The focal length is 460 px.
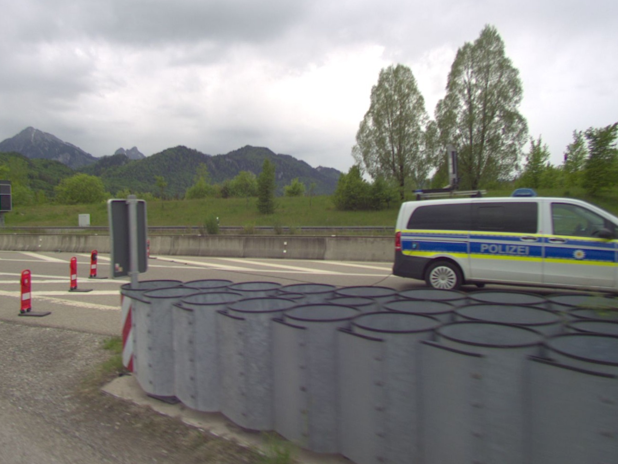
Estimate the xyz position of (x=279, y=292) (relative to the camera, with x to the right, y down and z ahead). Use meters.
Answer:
(-0.62, 1.23, 9.59)

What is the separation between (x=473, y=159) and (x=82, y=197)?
177ft

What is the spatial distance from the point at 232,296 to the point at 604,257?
6575 millimetres

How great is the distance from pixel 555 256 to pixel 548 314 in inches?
45.5

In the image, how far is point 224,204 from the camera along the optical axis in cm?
5311

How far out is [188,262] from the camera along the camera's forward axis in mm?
16992

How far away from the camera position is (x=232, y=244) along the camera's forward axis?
1889 centimetres

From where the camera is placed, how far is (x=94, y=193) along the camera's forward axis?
6642 centimetres

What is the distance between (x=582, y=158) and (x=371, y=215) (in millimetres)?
27487

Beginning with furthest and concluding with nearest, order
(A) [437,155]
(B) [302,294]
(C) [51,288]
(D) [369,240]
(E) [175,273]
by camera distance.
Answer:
(A) [437,155], (D) [369,240], (E) [175,273], (C) [51,288], (B) [302,294]

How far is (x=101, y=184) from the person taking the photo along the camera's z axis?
69810 millimetres

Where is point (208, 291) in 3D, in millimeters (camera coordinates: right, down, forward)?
(-2137, 1231, 9590)

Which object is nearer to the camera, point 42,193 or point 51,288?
point 51,288

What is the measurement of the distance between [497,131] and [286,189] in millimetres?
28652

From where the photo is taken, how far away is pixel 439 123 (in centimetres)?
4068

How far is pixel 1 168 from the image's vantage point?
57.0 meters

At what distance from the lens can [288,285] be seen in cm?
1077

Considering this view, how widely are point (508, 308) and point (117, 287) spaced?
314 inches

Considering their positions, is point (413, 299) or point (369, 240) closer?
point (413, 299)

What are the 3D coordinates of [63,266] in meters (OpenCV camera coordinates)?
(-8.65, 1.18, 15.40)

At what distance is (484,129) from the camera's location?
126 feet

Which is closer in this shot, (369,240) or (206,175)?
(369,240)

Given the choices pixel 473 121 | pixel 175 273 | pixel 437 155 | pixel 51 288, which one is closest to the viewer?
pixel 51 288
